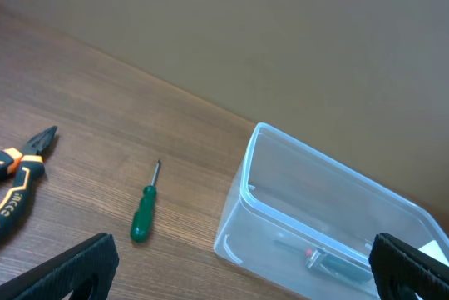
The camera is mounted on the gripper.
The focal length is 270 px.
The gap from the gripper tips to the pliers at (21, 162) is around 27 centimeters.
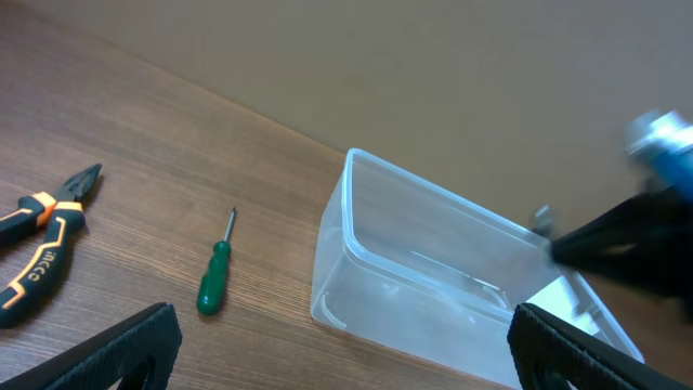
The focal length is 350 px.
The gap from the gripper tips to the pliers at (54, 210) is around 27 centimeters.
